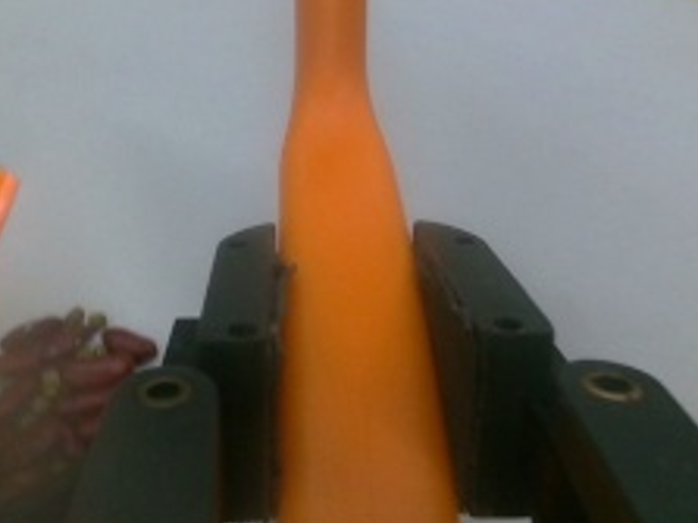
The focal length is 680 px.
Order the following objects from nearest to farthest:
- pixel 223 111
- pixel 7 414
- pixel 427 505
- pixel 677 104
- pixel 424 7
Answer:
1. pixel 427 505
2. pixel 7 414
3. pixel 223 111
4. pixel 677 104
5. pixel 424 7

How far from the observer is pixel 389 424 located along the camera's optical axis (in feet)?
0.26

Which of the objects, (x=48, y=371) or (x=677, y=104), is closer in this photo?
(x=48, y=371)

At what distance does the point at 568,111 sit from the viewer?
0.845ft

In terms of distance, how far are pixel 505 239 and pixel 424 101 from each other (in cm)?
7.0

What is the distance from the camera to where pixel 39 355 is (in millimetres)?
167

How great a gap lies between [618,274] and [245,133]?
12.6 centimetres

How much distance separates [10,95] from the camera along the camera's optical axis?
0.770ft

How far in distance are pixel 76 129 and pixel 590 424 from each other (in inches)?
8.11

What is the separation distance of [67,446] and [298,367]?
0.09 metres

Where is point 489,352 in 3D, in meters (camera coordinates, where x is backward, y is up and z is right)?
(-0.077, -0.010, 0.015)

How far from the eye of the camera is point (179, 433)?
6.3cm

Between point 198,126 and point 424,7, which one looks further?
point 424,7

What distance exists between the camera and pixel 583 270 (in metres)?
0.20

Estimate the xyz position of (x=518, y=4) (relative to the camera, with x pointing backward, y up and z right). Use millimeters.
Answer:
(-306, 114, 74)

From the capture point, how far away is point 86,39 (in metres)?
0.26

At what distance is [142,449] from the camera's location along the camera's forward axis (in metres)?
0.06

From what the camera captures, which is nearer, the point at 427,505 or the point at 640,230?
the point at 427,505

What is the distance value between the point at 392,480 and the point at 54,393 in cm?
11.6

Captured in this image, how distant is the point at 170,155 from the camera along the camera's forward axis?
22.1cm

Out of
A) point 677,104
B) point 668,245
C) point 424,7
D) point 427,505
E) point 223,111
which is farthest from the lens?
point 424,7

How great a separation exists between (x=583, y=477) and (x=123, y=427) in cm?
4.3

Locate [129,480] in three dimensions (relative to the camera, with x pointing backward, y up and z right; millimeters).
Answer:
(-57, -19, -19)
